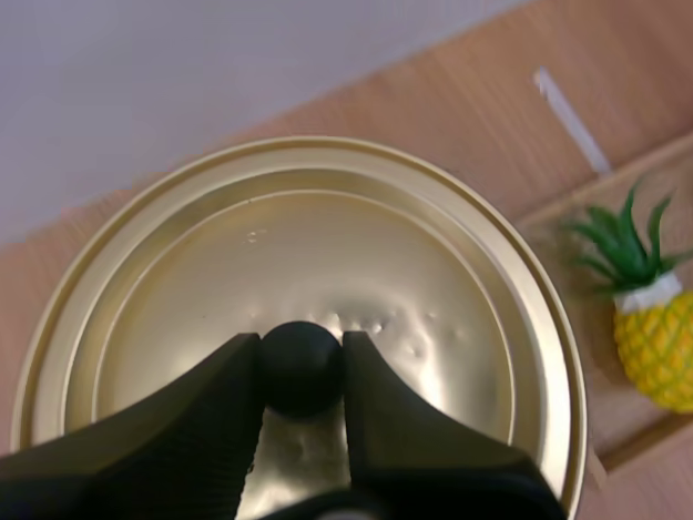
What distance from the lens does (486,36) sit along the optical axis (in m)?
0.327

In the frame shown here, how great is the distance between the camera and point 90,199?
29.4 cm

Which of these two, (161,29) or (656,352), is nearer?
(656,352)

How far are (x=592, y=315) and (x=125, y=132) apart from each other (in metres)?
0.340

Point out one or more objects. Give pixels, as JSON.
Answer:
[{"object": "black ball knob", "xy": [302, 366]}]

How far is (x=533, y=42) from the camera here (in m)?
0.326

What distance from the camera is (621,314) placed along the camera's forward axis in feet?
0.809

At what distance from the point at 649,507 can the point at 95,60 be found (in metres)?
0.440

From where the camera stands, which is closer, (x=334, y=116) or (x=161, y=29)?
(x=161, y=29)

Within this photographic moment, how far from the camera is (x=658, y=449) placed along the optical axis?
0.812ft

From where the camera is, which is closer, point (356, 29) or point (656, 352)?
point (656, 352)

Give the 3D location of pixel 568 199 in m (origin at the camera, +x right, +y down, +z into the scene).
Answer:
(0.143, -0.039, 0.275)

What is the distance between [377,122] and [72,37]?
196mm

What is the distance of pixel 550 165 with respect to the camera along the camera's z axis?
30.6 cm

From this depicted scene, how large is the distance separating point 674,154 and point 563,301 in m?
0.126

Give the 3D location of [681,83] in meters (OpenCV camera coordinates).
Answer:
(0.254, -0.134, 0.320)

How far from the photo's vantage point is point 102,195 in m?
0.295

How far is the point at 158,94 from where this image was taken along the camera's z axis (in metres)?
0.306
